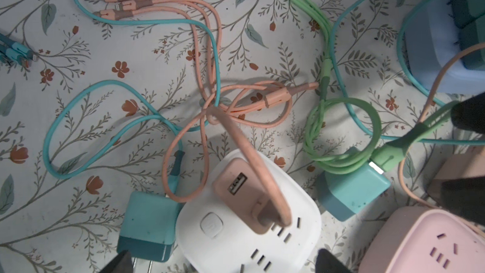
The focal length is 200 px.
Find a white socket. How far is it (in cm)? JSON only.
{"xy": [225, 271], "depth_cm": 15.2}
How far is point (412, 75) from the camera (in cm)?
22.1
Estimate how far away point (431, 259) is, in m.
0.162
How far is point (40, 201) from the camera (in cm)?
18.1
